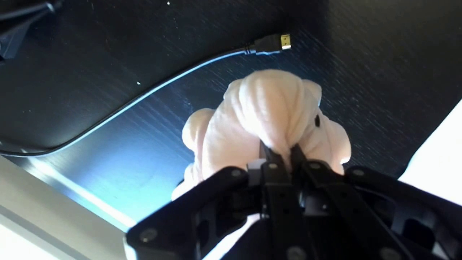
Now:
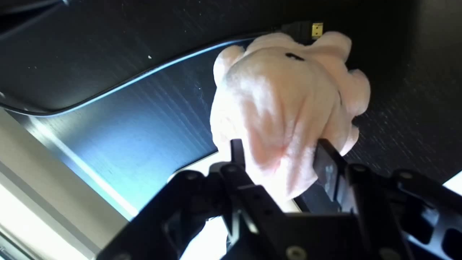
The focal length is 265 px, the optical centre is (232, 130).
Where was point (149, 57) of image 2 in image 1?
[138, 83]
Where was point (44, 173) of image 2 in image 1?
[48, 211]
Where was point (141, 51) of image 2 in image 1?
[130, 79]
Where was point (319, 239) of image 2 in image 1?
on the gripper
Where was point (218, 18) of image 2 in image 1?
[196, 39]
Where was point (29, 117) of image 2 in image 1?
[28, 158]
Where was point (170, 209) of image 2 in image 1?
on the gripper
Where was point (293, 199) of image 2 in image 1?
hidden
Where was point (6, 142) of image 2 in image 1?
[6, 187]
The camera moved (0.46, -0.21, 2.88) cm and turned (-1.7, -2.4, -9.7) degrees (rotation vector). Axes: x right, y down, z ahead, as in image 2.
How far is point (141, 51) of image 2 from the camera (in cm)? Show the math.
In image 1: (130, 79)
Lens distortion: small
With the camera's turn undone = (130, 79) rotated by (1.7, 2.4, 9.7) degrees = (152, 56)
Parallax in x = 152 - 141 = 11 px
Pixels from centre = 152 - 232 = -80 px
Depth = (focal length · move right - pixels from centre · move ahead) / parallax = (265 · 0.46 - (-80) · 2.88) / 11 = (121.9 - (-230.4)) / 11 = 352.3 / 11 = 32.0 cm
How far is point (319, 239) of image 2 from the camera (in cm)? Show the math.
In image 1: it moves with the camera, so can't triangulate
Depth by eye ≈ 8.5 cm
